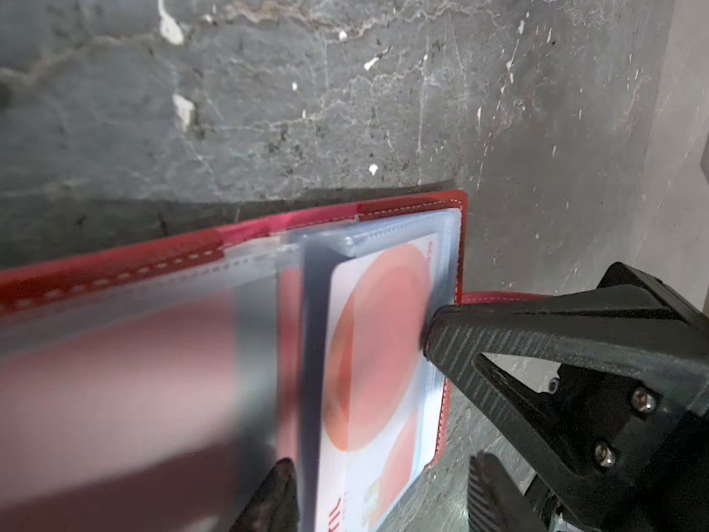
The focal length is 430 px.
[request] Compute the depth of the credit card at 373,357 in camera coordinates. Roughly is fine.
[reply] Estimated at 12cm.
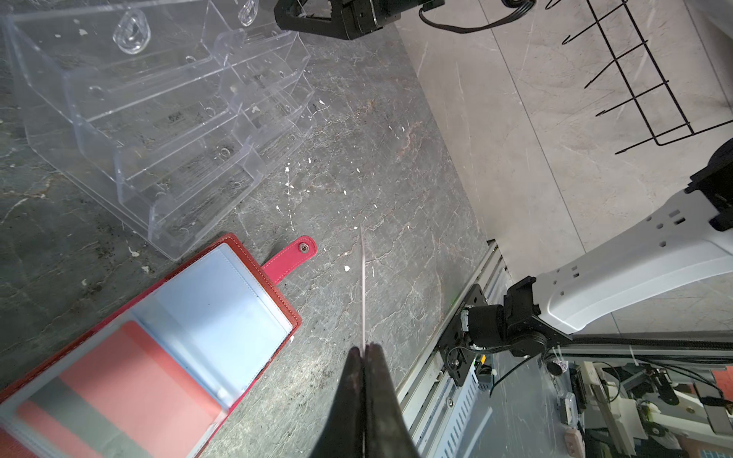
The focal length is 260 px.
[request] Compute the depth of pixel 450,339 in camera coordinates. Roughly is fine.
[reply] Estimated at 41cm.
